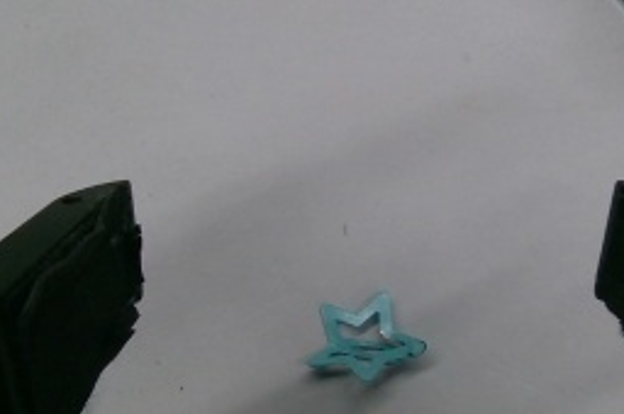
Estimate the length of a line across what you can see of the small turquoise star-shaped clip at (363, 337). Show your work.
Actual span ≈ 1.9 cm
Opposite edges: (357, 310), (372, 379)
Span in pixels = √((372 - 357)² + (379 - 310)²) = 71 px
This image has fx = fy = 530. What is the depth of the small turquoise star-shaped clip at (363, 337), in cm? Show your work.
Depth = focal length · actual span / span in pixels = 530 · 1.9 / 71 = 14.2 cm
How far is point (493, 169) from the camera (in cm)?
16.5
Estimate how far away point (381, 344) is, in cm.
14.3
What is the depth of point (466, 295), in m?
0.149
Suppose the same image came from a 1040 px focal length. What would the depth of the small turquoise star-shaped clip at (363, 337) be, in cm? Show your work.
Depth = focal length · actual span / span in pixels = 1040 · 1.9 / 71 = 27.8 cm
